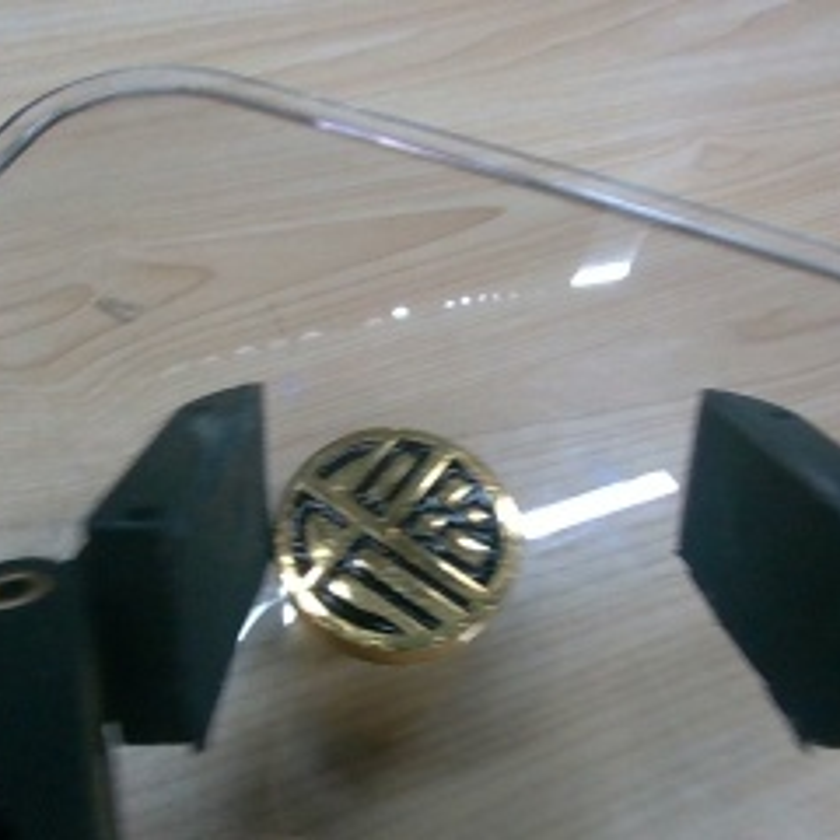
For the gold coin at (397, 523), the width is 1.2 in.
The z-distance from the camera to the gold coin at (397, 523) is 4.0 in.
